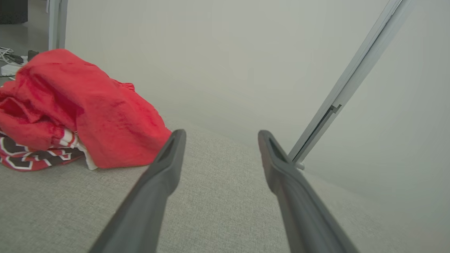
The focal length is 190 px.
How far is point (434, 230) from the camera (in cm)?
47.1
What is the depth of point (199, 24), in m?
0.624
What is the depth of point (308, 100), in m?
0.669
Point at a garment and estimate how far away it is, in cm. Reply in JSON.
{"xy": [75, 112], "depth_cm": 21.6}
